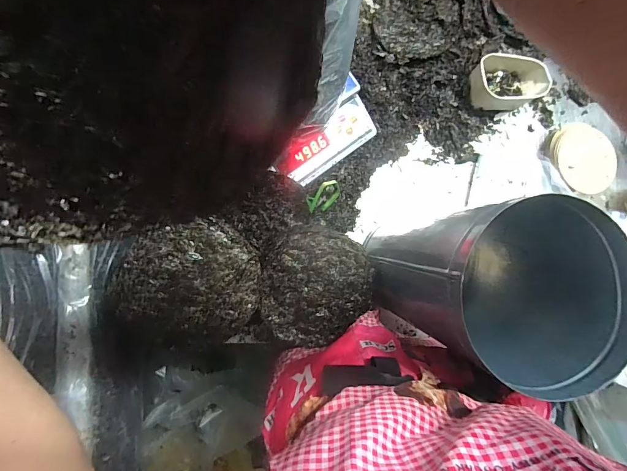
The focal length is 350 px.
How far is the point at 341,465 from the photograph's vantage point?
0.248 metres

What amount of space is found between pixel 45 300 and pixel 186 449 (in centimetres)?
88.0

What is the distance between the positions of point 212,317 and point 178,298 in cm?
6.0

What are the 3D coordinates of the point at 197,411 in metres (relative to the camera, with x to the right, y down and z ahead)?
(-0.348, 0.528, 1.085)

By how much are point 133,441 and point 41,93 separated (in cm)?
67.2

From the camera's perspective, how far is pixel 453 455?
0.229 meters

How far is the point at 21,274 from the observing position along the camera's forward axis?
53.7cm

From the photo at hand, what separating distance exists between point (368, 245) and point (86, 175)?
656mm

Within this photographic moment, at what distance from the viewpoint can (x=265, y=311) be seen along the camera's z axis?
2.100 ft

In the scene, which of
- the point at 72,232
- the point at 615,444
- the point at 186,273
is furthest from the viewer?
the point at 615,444

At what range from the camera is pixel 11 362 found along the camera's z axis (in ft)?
0.716

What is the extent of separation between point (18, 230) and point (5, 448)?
0.140m

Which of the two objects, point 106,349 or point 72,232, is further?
point 106,349

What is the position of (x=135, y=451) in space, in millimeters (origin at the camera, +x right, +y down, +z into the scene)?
(-307, 374, 628)

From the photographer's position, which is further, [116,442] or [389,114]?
[389,114]

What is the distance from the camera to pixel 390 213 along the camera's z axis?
0.820 meters

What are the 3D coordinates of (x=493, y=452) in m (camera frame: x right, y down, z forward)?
(0.119, 0.142, 0.233)

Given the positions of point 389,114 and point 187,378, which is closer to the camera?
point 389,114

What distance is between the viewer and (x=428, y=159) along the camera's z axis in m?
0.833

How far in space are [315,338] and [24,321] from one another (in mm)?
457

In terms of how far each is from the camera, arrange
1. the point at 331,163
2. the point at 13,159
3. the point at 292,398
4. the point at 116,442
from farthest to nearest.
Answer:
1. the point at 331,163
2. the point at 116,442
3. the point at 292,398
4. the point at 13,159

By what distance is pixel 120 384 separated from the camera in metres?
0.610

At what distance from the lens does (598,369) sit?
1.332 ft
